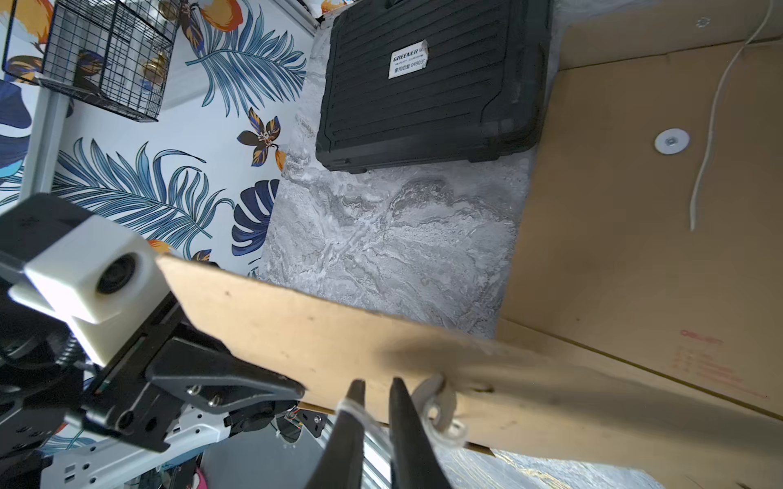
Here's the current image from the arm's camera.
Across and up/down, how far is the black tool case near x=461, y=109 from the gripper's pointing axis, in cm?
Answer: 9.9 cm to the right, 7.1 cm up
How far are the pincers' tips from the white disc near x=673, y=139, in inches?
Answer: Approx. 14.9 in
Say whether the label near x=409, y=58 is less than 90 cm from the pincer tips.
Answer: Yes
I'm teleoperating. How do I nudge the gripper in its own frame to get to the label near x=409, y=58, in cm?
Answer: 4.0 cm to the right, 13.0 cm up, 41.0 cm forward
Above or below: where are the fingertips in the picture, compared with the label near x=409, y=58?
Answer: Below
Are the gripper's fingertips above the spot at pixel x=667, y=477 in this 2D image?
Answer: Yes
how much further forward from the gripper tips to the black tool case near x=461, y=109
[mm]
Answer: Approx. 315 mm
